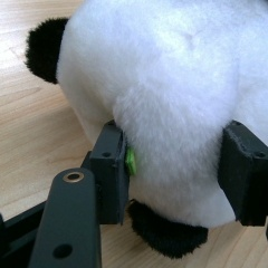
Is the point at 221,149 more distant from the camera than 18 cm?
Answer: No
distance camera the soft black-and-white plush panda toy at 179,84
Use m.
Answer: 0.079 m
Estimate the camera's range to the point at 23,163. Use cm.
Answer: 14.8 cm
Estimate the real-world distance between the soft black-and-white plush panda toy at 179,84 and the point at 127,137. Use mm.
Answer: 26 mm
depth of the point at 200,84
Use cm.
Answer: 8.0 cm
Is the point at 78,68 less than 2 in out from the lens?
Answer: No
